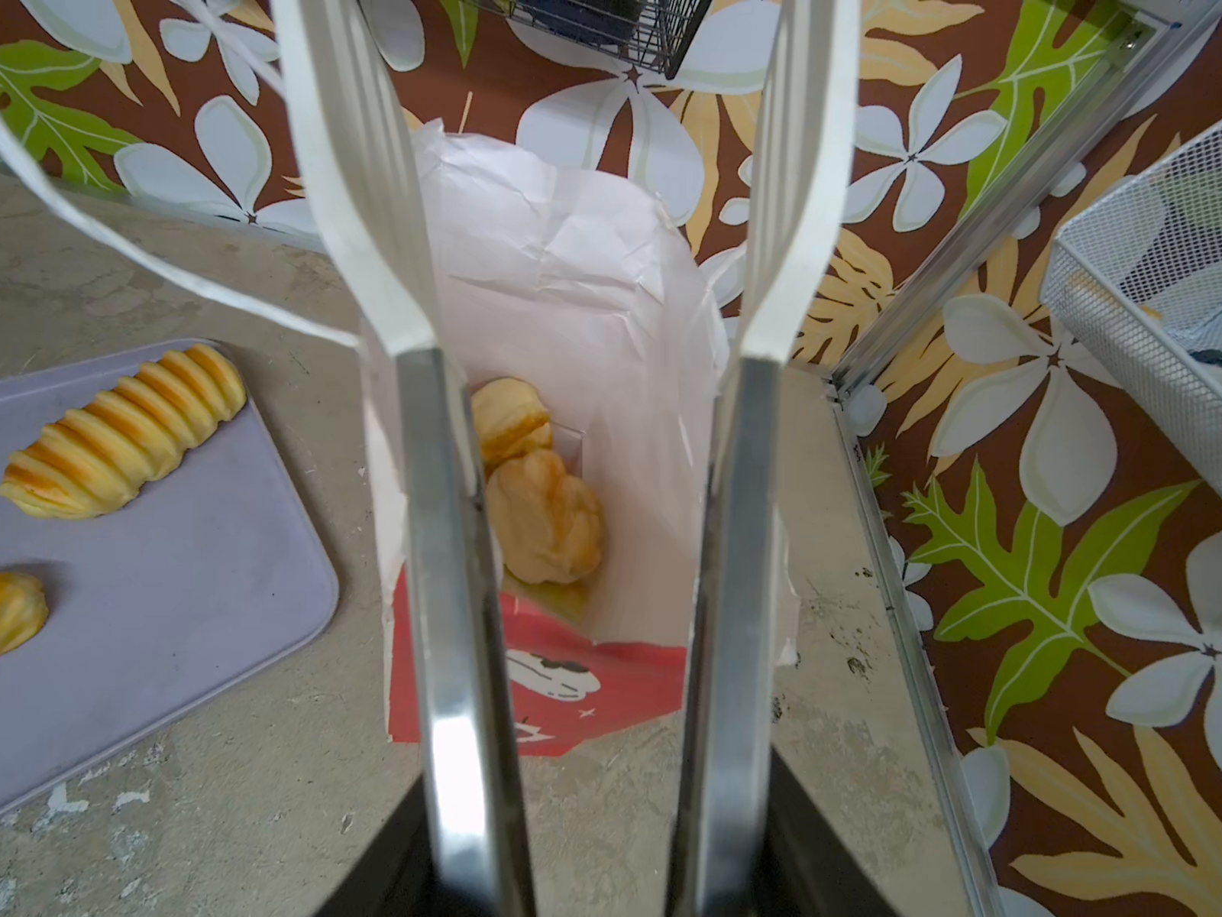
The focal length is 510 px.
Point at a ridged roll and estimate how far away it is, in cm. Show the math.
Position in the image: (117, 444)
Edge pixels: (95, 398), (149, 481)
Span in pixels = sqrt((149 - 95)^2 + (481 - 398)^2) = 99 px
True span ≈ 6.3 cm
Distance = focal length * true span / span in pixels = 510 * 6.3 / 99 = 32.5 cm
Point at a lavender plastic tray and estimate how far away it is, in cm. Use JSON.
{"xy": [194, 584], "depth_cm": 33.8}
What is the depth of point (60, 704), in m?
0.289
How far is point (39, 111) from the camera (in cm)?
46.7
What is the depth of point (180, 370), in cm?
37.1
